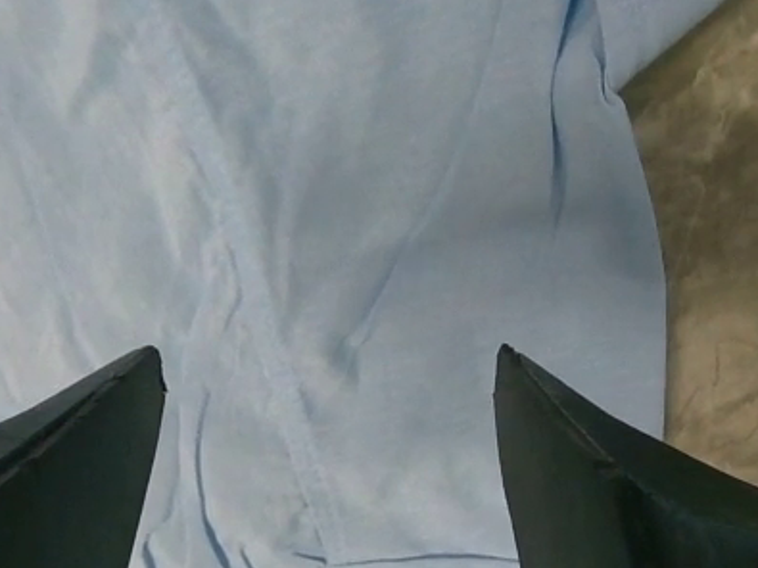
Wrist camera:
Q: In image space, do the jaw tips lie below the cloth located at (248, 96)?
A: Yes
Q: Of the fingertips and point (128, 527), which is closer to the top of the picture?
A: The fingertips
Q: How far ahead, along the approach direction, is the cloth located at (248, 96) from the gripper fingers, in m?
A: 0.07m
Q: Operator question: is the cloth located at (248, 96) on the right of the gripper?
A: No
